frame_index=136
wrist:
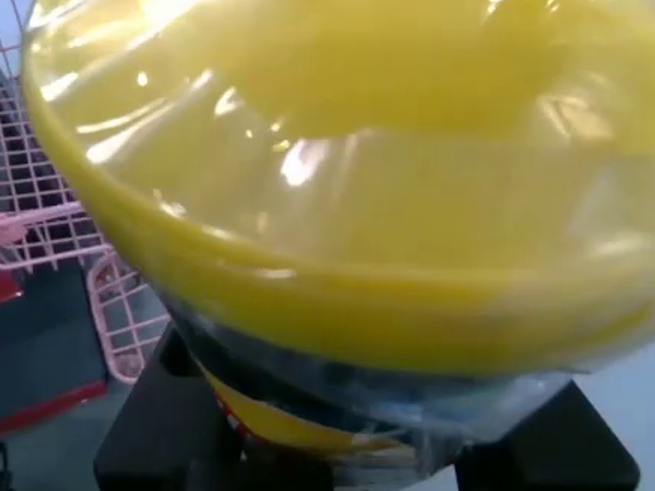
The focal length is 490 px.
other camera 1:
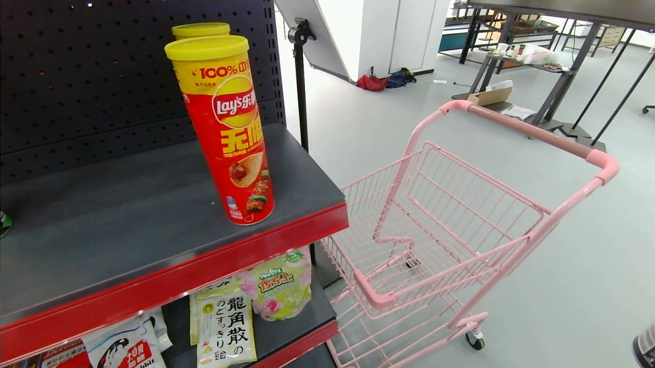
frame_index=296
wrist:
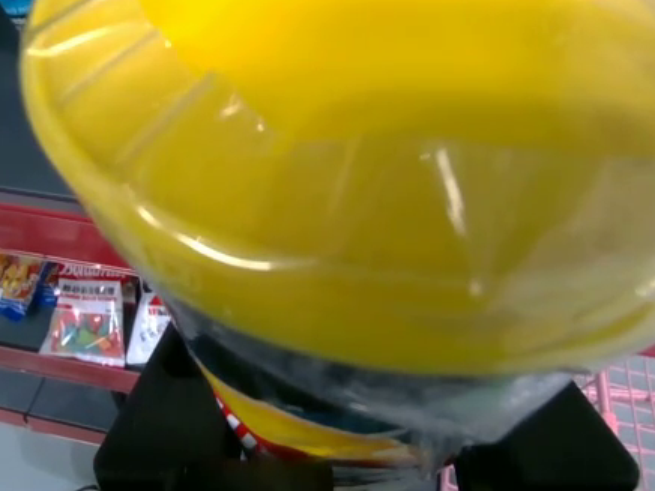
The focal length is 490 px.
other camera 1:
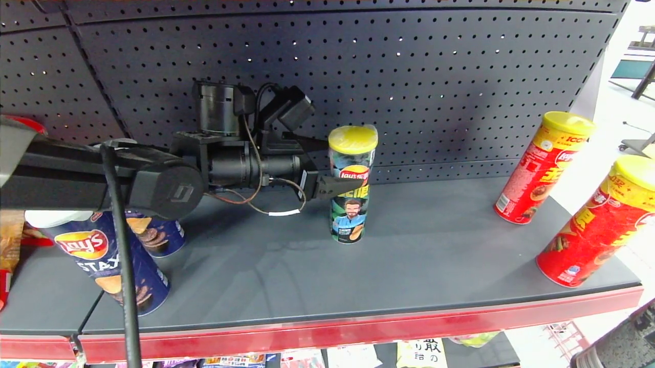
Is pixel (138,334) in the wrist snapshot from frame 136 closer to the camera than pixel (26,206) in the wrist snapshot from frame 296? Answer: No
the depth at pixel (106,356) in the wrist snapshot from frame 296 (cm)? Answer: 69 cm
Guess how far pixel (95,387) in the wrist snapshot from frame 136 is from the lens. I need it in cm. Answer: 94 cm
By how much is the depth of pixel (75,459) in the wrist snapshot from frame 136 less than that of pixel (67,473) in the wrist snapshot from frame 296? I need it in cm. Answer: 14 cm
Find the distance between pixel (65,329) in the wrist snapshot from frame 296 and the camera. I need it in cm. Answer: 70 cm
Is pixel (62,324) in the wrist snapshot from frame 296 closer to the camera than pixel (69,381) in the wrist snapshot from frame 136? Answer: Yes
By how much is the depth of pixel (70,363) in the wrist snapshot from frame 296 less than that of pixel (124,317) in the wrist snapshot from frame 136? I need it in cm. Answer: 32 cm
